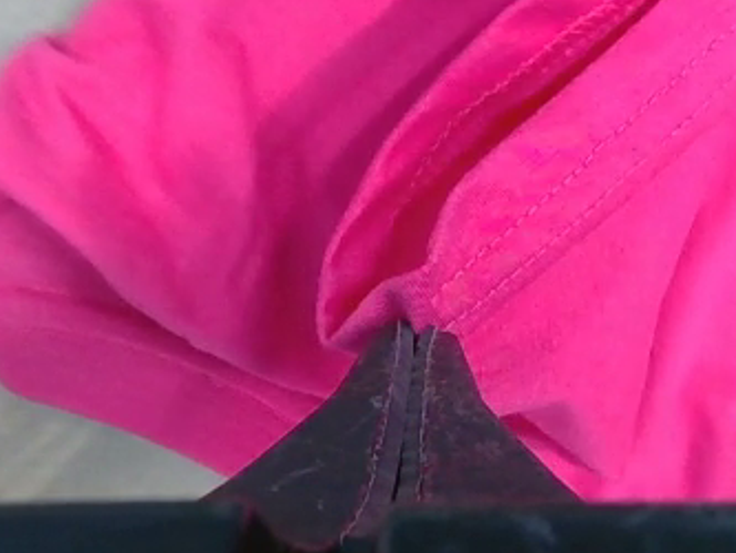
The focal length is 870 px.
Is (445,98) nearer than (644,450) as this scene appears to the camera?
Yes

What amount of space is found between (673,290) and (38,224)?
5.88 inches

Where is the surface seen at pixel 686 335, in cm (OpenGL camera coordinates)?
(8.2, -1.5, -21.7)

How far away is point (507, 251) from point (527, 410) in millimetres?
42

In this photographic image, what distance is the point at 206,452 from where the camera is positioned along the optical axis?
21.0cm

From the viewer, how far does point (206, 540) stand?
3.6 cm

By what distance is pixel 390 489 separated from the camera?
0.08 m

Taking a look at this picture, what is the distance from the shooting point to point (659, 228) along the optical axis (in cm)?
20.1

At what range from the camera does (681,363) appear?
21.9 centimetres

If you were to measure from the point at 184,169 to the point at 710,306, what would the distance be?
5.28 inches

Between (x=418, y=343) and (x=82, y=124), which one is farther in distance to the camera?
(x=82, y=124)

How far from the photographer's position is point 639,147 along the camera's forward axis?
0.530 feet

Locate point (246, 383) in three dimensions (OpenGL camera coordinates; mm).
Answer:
(-27, -24, -201)

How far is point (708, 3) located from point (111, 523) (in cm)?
15.6

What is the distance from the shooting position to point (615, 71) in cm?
15.7

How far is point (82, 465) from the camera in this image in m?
0.21

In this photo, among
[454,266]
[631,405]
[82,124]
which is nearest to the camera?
[454,266]
